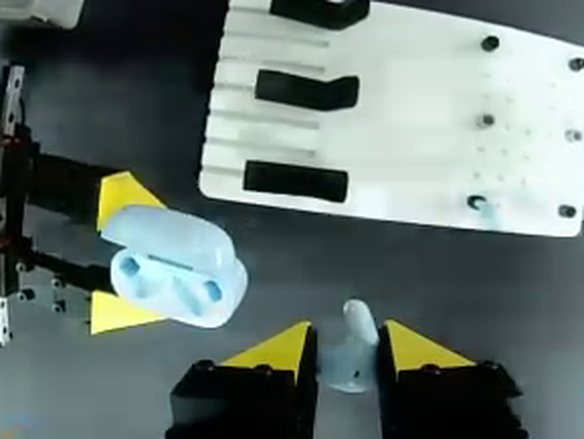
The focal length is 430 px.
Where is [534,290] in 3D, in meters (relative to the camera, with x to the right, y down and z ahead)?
(0.190, 0.061, 0.300)

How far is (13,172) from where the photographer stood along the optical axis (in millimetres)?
160

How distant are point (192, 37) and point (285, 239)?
0.169 metres

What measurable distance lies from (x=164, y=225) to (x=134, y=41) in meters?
0.236

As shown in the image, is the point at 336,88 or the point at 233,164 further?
the point at 233,164

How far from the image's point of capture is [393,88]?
288 millimetres

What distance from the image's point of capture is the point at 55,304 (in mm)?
165

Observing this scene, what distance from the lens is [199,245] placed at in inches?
5.34

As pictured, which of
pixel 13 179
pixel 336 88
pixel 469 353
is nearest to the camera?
pixel 13 179

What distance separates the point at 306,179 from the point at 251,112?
6.7 centimetres

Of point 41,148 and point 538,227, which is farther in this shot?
point 41,148

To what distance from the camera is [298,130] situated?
11.64 inches

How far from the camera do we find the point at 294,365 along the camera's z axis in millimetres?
91

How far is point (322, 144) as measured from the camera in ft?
0.969

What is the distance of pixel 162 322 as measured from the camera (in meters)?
0.324

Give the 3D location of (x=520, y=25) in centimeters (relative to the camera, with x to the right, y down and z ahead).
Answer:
(17.8, -15.4, 28.0)

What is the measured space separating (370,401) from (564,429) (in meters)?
0.199
